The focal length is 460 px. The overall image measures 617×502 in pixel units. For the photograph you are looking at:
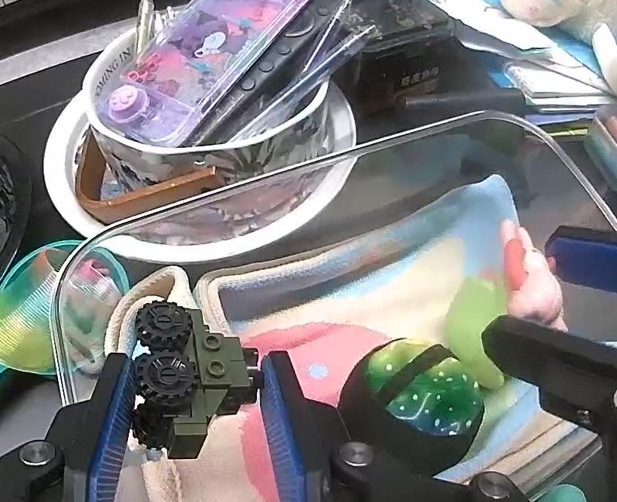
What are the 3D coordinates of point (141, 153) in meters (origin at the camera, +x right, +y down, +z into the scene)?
(-0.081, -0.049, 0.216)

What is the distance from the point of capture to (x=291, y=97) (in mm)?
240

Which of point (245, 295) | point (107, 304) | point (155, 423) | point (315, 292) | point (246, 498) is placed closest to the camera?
point (155, 423)

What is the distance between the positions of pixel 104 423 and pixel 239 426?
0.111m

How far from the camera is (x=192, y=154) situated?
0.216 meters

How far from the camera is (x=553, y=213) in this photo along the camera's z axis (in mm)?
216

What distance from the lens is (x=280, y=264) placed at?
22.3 centimetres

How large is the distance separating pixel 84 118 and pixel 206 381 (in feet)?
0.873

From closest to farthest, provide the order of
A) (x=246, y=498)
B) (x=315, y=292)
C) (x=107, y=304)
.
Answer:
(x=246, y=498), (x=107, y=304), (x=315, y=292)

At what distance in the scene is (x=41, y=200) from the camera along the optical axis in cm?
27.7

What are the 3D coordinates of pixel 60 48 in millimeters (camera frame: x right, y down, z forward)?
(-647, -562, 1046)

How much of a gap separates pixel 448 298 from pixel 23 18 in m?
1.264

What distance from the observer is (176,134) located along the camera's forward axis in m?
0.221

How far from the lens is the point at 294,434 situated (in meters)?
0.088

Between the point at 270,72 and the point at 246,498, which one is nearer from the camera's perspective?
the point at 246,498

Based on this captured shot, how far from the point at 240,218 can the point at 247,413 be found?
0.104 metres

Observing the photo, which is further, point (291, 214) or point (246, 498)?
point (291, 214)

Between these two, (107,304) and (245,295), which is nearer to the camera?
(107,304)

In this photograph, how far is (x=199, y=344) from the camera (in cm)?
12.2

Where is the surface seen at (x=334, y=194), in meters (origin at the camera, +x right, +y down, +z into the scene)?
(0.015, -0.032, 0.266)

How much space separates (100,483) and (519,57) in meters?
0.391

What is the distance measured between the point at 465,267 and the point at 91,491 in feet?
0.754

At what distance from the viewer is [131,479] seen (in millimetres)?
163
